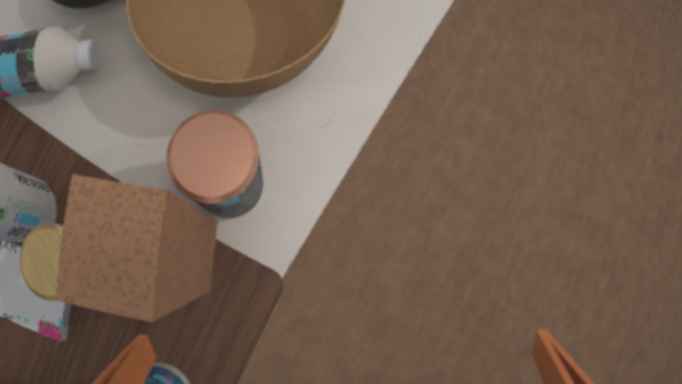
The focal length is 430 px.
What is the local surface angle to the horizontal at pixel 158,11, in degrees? 63
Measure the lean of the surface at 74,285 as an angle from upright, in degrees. 90
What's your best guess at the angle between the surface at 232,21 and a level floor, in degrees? 0
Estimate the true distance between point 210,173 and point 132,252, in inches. 3.8
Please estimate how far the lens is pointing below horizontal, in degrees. 78
